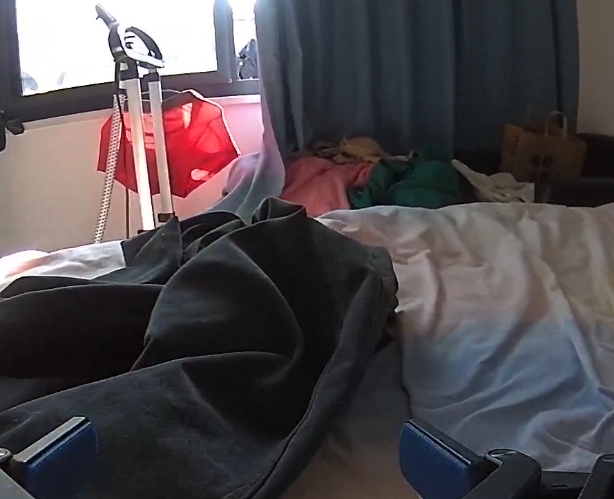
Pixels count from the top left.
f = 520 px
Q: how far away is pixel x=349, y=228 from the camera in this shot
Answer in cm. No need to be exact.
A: The z-distance from the camera to pixel x=349, y=228 is 71 centimetres.
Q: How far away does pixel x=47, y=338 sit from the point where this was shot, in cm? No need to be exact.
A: Seen from the camera, pixel x=47, y=338 lies at a depth of 34 centimetres.
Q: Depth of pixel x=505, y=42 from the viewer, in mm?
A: Relative to the camera, pixel x=505, y=42 sits at a depth of 1780 millimetres.
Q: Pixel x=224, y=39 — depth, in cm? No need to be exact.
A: Pixel x=224, y=39 has a depth from the camera of 184 centimetres.
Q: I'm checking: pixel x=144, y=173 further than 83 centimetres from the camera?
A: yes
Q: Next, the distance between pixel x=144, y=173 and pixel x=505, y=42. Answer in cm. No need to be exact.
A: The Euclidean distance from pixel x=144, y=173 to pixel x=505, y=42 measures 141 centimetres.
